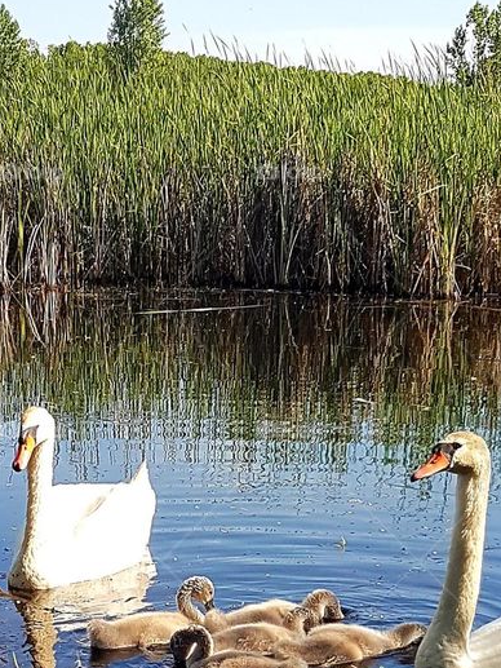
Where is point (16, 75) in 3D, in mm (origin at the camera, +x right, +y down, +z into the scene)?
(-5262, -5798, 33389)

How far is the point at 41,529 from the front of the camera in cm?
786

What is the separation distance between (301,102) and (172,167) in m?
3.15

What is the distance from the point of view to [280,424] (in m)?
12.1

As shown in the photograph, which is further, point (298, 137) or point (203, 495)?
point (298, 137)

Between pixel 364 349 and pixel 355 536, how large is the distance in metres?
7.48

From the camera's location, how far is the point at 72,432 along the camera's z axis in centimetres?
1188

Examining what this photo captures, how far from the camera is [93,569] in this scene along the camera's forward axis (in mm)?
8100

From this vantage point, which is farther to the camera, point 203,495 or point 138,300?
point 138,300

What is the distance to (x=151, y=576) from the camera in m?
8.29

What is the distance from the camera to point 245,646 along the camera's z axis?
262 inches

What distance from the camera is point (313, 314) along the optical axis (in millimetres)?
19264

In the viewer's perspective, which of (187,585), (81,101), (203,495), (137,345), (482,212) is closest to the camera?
(187,585)

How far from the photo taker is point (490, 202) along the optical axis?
2014 centimetres

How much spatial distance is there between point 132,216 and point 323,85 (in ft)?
27.8

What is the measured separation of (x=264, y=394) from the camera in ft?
44.1

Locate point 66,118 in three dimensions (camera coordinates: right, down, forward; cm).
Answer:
(-305, -357, 2462)

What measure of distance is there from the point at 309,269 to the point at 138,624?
14822 millimetres

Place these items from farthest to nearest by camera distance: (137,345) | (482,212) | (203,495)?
1. (482,212)
2. (137,345)
3. (203,495)

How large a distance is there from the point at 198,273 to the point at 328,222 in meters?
2.23

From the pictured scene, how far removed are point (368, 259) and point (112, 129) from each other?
17.6 ft

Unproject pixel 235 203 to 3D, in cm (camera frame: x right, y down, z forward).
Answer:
(-21, -189, 2149)

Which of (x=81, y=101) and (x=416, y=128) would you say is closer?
(x=416, y=128)
